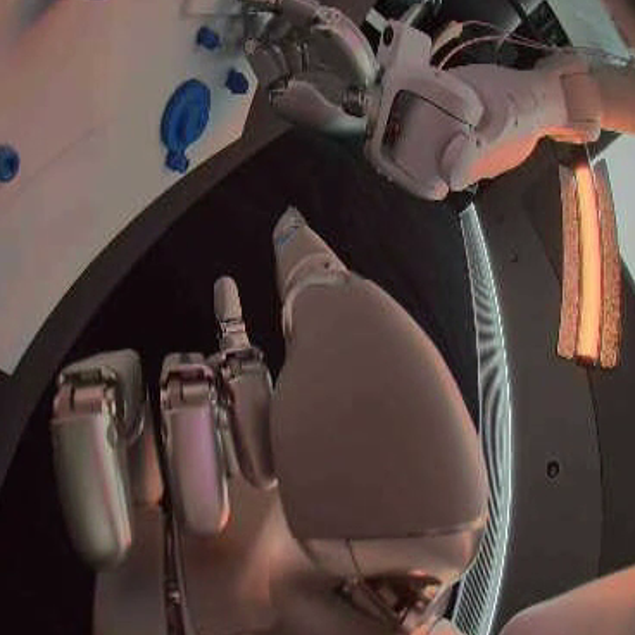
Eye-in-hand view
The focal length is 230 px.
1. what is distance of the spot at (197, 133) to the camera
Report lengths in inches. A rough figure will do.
7
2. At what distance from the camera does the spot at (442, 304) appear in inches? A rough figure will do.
57
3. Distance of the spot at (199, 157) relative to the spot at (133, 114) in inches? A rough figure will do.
6
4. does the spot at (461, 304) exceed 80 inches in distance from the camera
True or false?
False
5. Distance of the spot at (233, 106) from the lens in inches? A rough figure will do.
10
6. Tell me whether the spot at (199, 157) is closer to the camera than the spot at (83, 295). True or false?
False
